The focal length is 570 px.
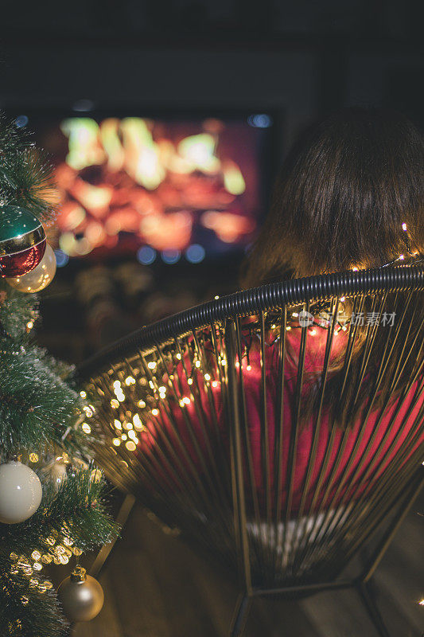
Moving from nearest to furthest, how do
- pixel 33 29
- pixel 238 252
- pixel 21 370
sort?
pixel 21 370
pixel 33 29
pixel 238 252

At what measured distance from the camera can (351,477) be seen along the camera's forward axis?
854 mm

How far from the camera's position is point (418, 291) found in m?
0.69

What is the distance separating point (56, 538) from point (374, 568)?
0.62 meters

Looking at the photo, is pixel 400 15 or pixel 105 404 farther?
pixel 400 15

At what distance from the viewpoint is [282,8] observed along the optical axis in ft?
9.82

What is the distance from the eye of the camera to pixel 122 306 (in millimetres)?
2791

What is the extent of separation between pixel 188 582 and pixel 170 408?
705 millimetres

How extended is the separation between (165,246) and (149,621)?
6.54 ft

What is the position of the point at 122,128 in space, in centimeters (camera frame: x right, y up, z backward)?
(-43, 91, -273)

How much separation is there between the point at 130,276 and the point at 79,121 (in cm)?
76

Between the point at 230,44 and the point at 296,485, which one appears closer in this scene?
the point at 296,485

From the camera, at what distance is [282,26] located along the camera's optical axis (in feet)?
9.91

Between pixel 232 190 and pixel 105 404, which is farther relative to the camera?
pixel 232 190

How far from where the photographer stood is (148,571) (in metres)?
1.35

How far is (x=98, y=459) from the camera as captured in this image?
3.14 feet

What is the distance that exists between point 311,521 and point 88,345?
6.49ft

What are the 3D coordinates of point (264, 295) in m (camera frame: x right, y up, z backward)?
(0.06, 0.03, -0.66)

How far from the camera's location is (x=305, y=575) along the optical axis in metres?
0.95

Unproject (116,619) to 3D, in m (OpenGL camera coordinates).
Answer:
(-0.20, -0.62, -1.18)

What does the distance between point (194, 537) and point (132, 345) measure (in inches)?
14.0

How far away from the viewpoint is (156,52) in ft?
9.22

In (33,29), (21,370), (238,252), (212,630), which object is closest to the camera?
(21,370)
